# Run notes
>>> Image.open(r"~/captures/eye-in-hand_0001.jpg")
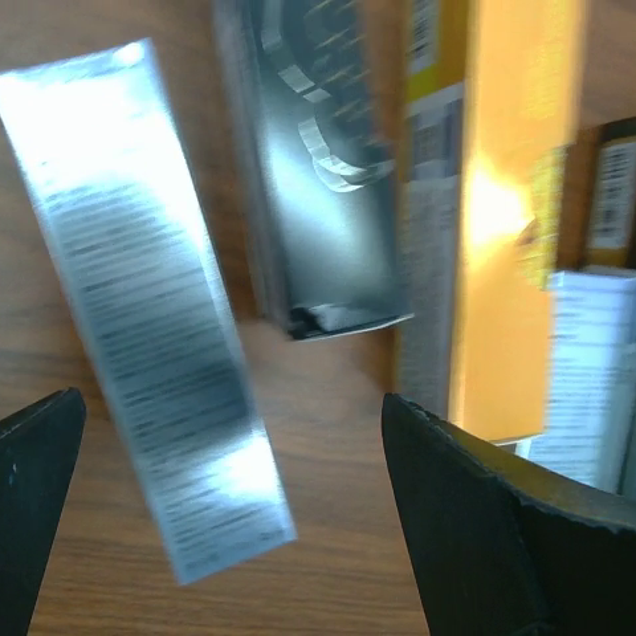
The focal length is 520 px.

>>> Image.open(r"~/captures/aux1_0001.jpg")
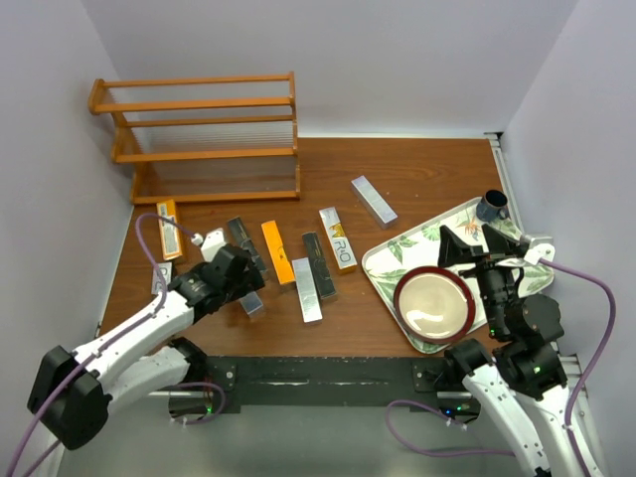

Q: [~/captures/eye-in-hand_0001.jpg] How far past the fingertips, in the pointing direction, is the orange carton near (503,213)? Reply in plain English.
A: 0.058 m ahead.
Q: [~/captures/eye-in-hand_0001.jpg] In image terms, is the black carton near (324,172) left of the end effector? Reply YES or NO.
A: NO
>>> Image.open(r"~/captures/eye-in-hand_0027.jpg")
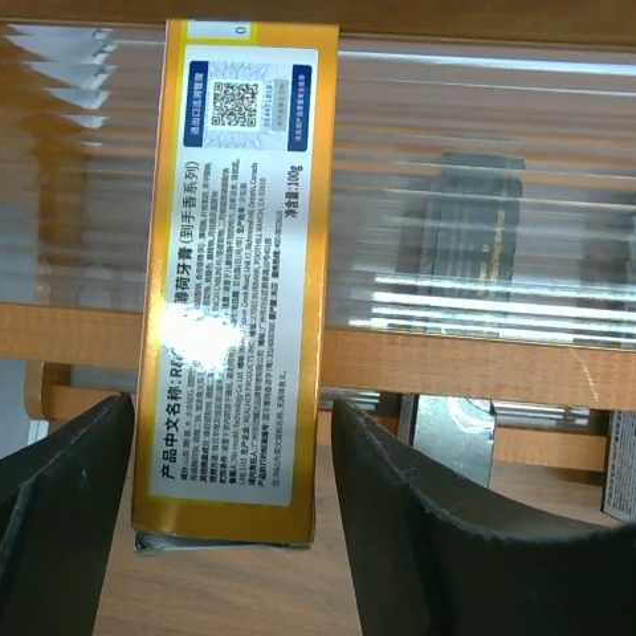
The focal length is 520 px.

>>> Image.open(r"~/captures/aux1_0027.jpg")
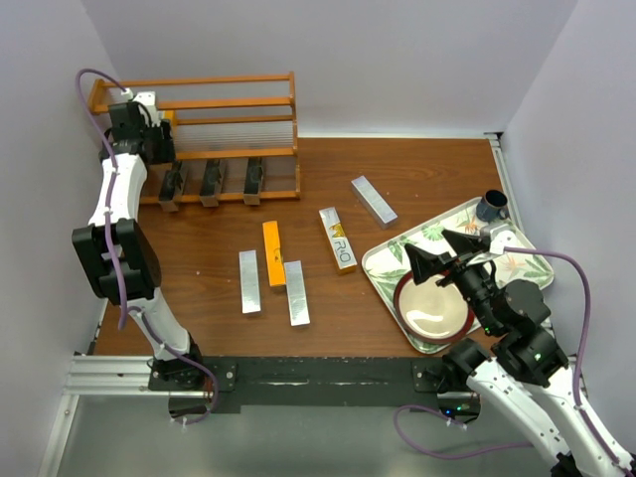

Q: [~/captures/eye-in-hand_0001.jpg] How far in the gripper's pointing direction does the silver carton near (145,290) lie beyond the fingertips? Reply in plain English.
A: About 0.029 m along the axis.
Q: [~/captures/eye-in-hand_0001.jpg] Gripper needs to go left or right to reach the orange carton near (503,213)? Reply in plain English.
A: Right, that's it.
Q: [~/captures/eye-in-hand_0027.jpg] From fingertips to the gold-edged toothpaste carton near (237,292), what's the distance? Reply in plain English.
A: Distance is 0.036 m.
